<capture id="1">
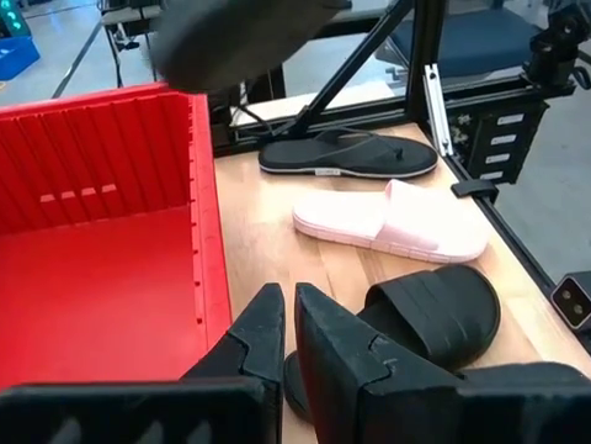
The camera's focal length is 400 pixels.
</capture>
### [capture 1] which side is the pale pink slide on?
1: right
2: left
1

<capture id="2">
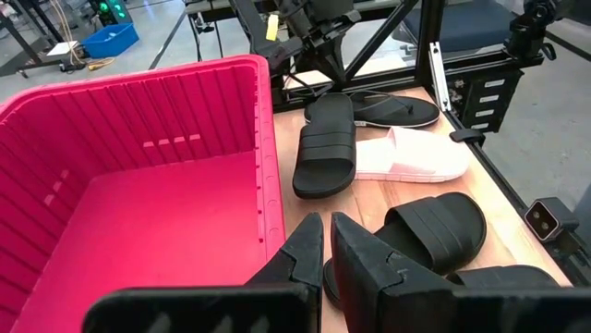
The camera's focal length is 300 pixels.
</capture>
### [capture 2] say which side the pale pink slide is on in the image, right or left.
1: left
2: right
2

